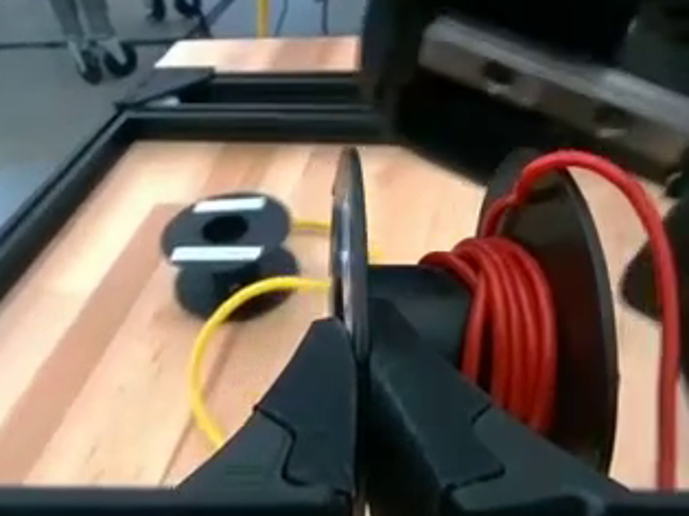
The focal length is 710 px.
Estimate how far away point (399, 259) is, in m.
0.378
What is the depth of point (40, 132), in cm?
224.4
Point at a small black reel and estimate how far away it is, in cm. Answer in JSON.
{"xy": [222, 239], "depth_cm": 36.3}
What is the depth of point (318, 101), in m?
0.512
